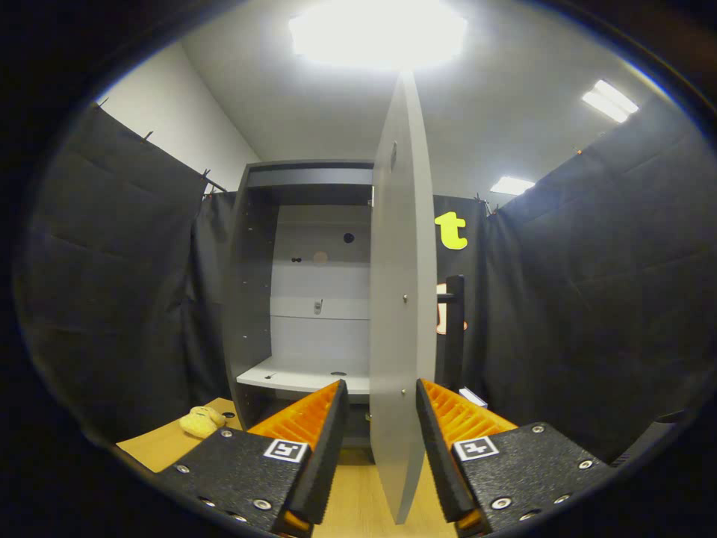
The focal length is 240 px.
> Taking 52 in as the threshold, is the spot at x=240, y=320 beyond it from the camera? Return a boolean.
False
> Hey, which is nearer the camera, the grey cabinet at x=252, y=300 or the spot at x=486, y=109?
The grey cabinet at x=252, y=300.
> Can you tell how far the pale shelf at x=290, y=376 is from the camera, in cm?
57.4 cm.
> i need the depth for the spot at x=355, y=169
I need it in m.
0.637 m.
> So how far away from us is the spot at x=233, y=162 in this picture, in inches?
81.8 in.
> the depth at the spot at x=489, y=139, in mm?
1941 mm.
